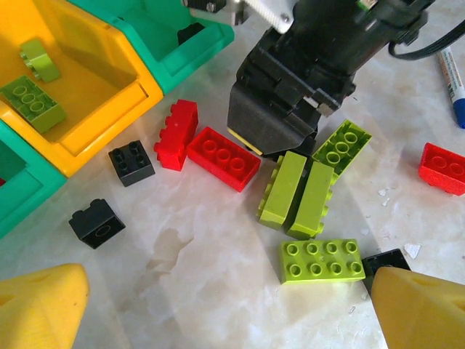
Query: Would you say the green plastic bin located at x=150, y=23 or the small red lego located at x=228, y=161 is farther from the gripper's fingertips?
Result: The green plastic bin.
Query: Should the gripper move to the right or to the left in order to pull away from the orange bin located at x=105, y=87?
Result: Right.
Query: Up or down in the image: which way must the orange bin located at x=105, y=87 move to reach the small red lego located at x=228, y=161?
Result: Down.
